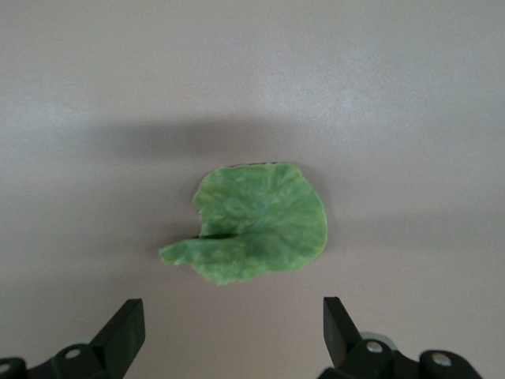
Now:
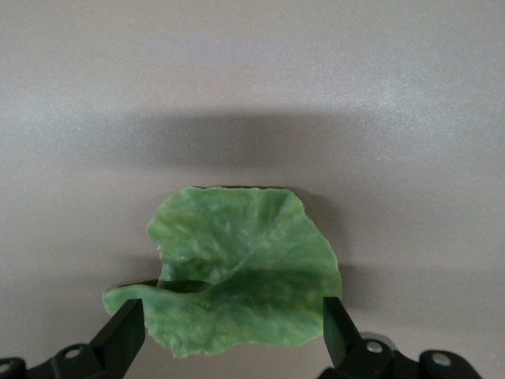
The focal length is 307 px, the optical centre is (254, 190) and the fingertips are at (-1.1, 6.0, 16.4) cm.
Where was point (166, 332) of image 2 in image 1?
[210, 269]
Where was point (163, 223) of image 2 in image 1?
[205, 193]
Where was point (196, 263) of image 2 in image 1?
[228, 219]
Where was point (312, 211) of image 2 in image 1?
[306, 175]
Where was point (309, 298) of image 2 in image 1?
[306, 235]
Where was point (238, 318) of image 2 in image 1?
[259, 255]
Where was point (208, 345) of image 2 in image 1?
[241, 275]
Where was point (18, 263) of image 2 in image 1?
[86, 234]
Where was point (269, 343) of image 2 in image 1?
[281, 270]
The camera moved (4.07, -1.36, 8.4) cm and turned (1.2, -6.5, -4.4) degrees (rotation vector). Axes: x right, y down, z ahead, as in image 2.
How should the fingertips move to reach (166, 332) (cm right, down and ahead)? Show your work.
Same point in image 1: (210, 269)
Lens distortion: small
Without the rotation = (210, 269) rotated by (-1.2, 6.5, 4.4) degrees = (239, 273)
Disparity in x = 239 − 166 = 73 px
Pixels from centre = 239 − 254 = -15 px
Depth = (focal length × move right − pixels from centre × move ahead) / disparity = (307 × 4.07 − (-15) × 8.4) / 73 = (1249.49 − (-126)) / 73 = 1375.49 / 73 = 18.8 cm
Right of the camera = (x − centre x) × depth / focal length = (166 − 254) × 18.8 / 307 = -5.4 cm
Down from the camera = (y − centre y) × depth / focal length = (332 − 190) × 18.8 / 307 = 8.7 cm
Offset = (right, down, depth) − fingertips = (-5.4, 8.7, 18.8) − (-1.1, 6.0, 16.4) = (-4.3, 2.7, 2.4) cm
Between the fingers? no
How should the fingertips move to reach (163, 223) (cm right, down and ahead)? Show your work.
Same point in image 1: (205, 193)
Lens distortion: small
Without the rotation = (205, 193) rotated by (-1.2, 6.5, 4.4) degrees = (240, 197)
Disparity in x = 240 − 163 = 77 px
Pixels from centre = 240 − 254 = -14 px
Depth = (focal length × move right − pixels from centre × move ahead) / disparity = (307 × 4.07 − (-14) × 8.4) / 77 = (1249.49 − (-117.6)) / 77 = 1367.09 / 77 = 17.8 cm
Right of the camera = (x − centre x) × depth / focal length = (163 − 254) × 17.8 / 307 = -5.3 cm
Down from the camera = (y − centre y) × depth / focal length = (223 − 190) × 17.8 / 307 = 1.9 cm
Offset = (right, down, depth) − fingertips = (-5.3, 1.9, 17.8) − (-1.1, 6.0, 16.4) = (-4.2, -4.1, 1.4) cm
Between the fingers? no
